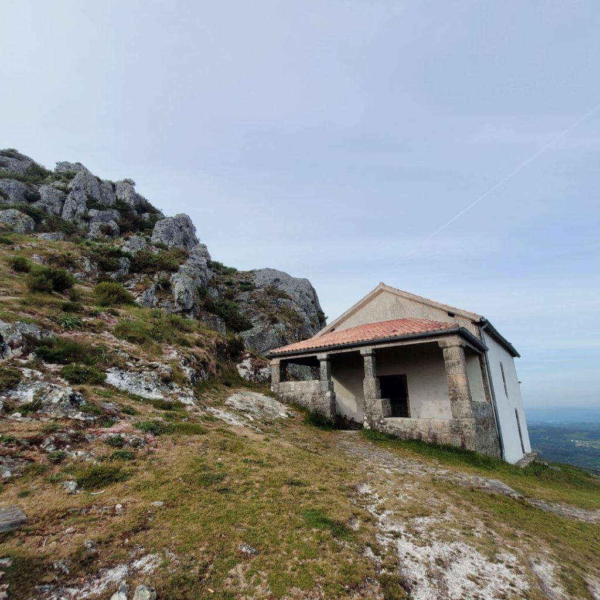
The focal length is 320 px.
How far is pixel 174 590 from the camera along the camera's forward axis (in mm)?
3279

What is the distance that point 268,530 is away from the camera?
454cm

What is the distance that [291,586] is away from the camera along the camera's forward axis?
351 cm

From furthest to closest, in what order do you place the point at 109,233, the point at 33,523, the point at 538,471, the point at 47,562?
the point at 109,233 > the point at 538,471 > the point at 33,523 > the point at 47,562

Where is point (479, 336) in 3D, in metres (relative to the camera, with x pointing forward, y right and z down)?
(14.41, 8.06, 1.62)

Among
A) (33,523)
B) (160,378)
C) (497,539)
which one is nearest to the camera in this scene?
(33,523)

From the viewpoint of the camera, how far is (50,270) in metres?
14.8

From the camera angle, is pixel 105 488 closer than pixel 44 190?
Yes

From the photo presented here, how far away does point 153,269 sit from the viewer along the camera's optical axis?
29453 millimetres

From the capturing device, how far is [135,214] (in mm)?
49688

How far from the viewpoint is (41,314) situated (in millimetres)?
11289

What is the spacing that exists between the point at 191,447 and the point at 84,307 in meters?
9.79

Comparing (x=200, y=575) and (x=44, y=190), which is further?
(x=44, y=190)

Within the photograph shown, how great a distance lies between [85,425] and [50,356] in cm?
353

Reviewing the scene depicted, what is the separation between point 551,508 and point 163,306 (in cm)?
2513

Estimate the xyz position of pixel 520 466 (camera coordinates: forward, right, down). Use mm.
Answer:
(14008, 9648, 7265)

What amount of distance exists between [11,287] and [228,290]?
1076 inches

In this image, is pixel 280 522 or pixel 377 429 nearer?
pixel 280 522

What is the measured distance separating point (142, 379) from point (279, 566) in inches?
335

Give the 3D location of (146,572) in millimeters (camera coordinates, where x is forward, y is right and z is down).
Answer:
(3469, -1666, 2948)

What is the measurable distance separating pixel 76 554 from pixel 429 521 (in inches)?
202

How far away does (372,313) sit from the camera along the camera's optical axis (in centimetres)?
1859

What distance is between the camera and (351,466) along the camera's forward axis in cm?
839
